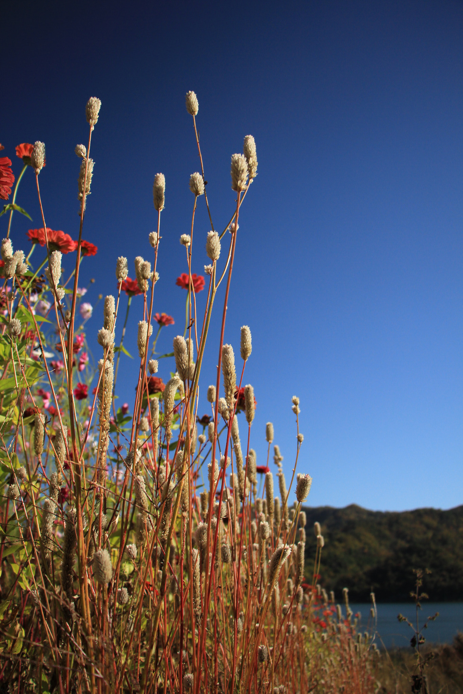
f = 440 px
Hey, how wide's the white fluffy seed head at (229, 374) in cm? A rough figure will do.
approx. 1 cm
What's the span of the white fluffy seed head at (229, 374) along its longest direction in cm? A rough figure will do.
approx. 6 cm
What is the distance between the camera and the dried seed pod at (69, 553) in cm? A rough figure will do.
approx. 35 cm
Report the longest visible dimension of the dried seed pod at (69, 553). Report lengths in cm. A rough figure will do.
approx. 7 cm
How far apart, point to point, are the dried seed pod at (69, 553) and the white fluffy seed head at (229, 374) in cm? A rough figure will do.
approx. 20 cm
